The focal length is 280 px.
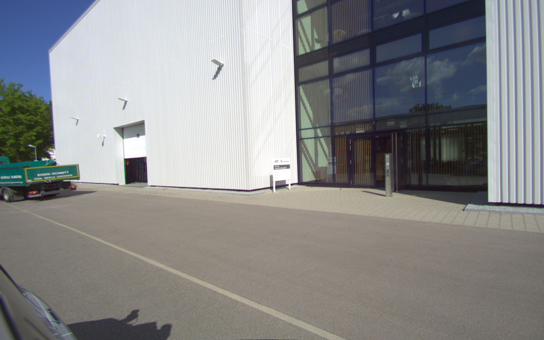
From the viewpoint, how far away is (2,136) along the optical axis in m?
40.2

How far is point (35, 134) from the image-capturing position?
42244 millimetres

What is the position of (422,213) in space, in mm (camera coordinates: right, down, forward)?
(3864, 1073, 7072)

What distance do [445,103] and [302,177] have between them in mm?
7458

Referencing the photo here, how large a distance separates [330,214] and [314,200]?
8.33 feet

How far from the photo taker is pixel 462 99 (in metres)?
10.6

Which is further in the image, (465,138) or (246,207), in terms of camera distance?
(465,138)

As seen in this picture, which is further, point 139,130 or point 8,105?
point 8,105

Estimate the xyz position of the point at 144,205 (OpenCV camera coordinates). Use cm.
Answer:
(-482, 139, 1101)

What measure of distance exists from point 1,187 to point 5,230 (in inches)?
405

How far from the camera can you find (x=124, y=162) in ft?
73.3

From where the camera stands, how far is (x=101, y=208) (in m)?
10.9

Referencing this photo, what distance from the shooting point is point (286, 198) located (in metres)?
10.9

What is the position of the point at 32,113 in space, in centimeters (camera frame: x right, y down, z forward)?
(-3634, -835, 4361)

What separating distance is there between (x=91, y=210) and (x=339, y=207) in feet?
29.7

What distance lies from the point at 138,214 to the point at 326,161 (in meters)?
10.6

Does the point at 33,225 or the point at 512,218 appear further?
the point at 33,225

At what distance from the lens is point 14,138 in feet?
135

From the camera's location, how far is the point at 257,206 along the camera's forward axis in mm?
9407

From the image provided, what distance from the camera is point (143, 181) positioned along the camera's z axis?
82.0 ft

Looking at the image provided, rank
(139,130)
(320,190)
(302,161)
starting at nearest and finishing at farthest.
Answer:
(320,190) → (302,161) → (139,130)

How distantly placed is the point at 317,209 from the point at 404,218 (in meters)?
2.42

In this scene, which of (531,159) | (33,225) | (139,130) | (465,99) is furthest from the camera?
(139,130)
